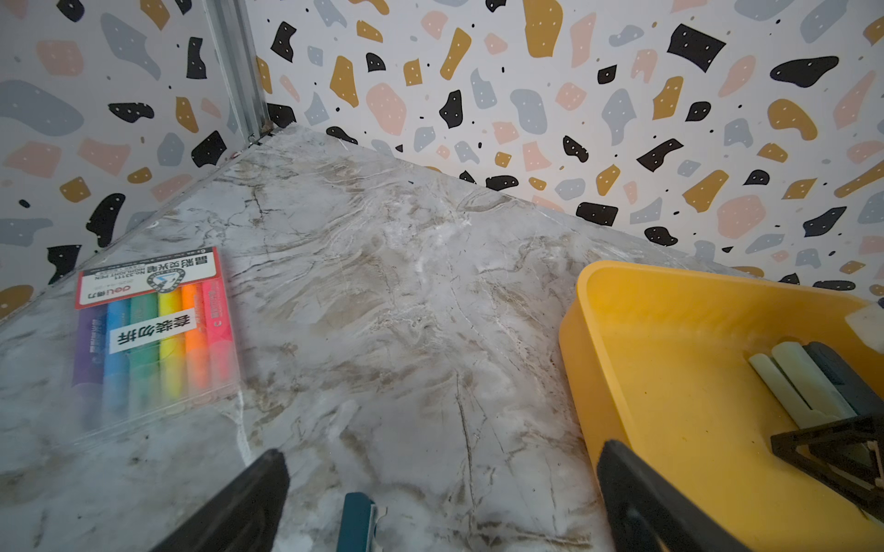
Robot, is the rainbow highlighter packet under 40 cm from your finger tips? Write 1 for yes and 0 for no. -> 1
